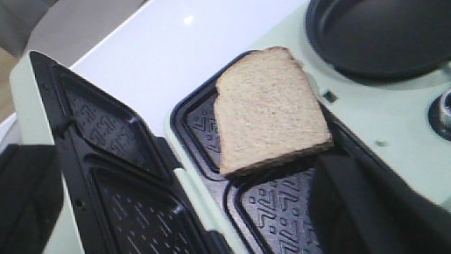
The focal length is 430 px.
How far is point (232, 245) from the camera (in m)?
0.376
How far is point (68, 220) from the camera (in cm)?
23.8
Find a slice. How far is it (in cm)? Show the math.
Position in the image: (269, 116)
Edge pixels: (217, 124), (313, 93)
Apparent size = sqrt((313 - 217)^2 + (124 - 93)^2) = 101 px
True size: about 10.1 cm
Depth = focal length * true size / apparent size = 430 * 10.1 / 101 = 43.0 cm
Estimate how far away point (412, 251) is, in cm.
7.5
